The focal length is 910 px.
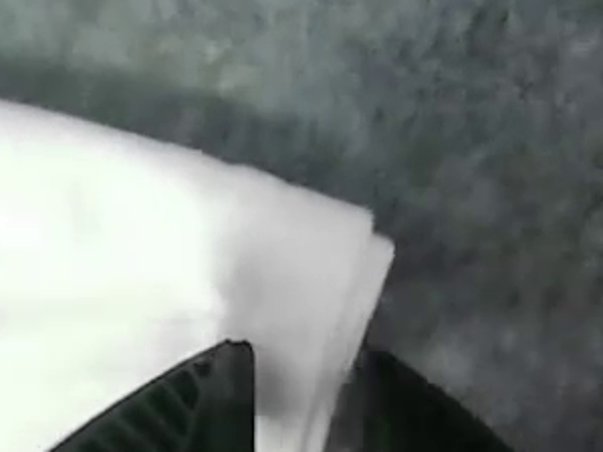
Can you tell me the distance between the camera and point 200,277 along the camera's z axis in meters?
0.13

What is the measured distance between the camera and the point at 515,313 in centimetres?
13.9

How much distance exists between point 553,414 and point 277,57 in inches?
2.84

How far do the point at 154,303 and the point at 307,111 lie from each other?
0.115 ft

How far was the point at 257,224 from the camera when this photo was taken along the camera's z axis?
0.13m

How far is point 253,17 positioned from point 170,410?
5.3 centimetres

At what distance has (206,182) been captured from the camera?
127 millimetres

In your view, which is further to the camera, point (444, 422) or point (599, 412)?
point (599, 412)

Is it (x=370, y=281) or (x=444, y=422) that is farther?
(x=370, y=281)

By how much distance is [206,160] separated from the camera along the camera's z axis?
0.13 metres

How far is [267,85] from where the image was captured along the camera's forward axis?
12.7 cm

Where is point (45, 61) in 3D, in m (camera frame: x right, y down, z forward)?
(-0.035, -0.023, 0.126)

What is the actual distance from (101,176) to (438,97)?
48mm

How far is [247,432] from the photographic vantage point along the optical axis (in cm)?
12.0

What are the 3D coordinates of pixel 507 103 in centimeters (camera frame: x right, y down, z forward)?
(2.9, -1.7, 12.7)

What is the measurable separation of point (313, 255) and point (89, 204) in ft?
0.10

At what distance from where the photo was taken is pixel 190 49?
0.12 m

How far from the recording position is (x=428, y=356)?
142mm

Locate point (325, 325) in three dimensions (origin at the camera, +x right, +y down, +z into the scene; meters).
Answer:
(0.004, 0.015, 0.132)
